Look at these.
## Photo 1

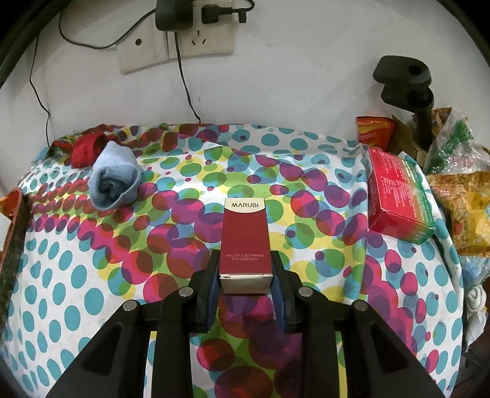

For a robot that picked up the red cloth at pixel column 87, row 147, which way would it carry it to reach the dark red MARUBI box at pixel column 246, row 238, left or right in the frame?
right
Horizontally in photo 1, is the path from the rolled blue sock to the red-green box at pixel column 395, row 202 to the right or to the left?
right
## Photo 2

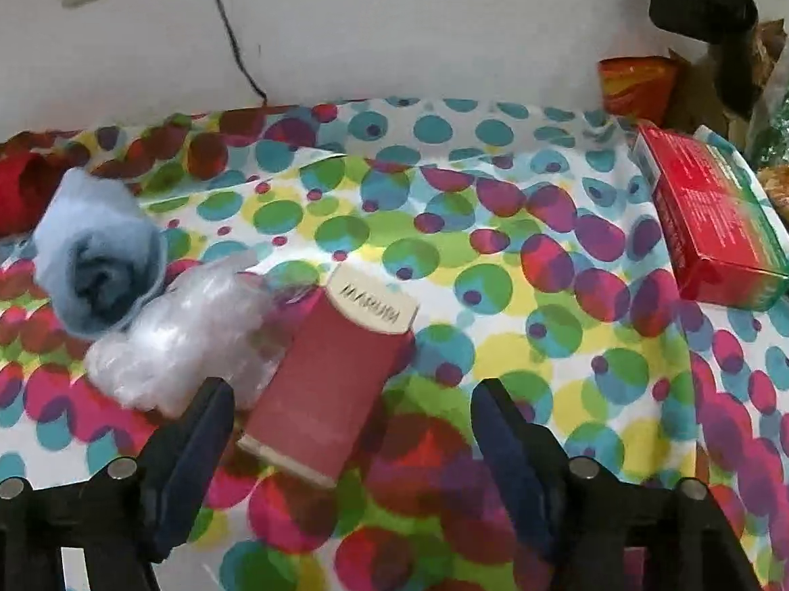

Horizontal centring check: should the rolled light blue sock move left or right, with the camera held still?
right
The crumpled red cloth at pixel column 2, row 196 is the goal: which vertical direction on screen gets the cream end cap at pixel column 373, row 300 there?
up
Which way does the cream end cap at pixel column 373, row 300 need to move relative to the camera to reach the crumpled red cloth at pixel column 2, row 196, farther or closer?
farther
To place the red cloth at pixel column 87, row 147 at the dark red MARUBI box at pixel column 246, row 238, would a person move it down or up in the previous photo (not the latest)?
down
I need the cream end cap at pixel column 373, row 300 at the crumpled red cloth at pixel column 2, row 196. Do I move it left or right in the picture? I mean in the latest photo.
left
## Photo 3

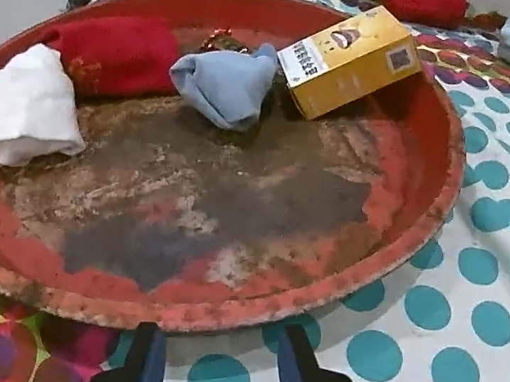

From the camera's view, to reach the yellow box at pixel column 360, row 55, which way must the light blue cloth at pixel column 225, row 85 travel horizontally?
right
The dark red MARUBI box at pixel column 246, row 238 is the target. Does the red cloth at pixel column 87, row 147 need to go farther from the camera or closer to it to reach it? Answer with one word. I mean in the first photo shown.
closer
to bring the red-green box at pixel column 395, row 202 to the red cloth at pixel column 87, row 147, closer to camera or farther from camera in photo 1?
farther
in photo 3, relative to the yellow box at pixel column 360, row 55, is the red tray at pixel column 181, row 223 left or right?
left
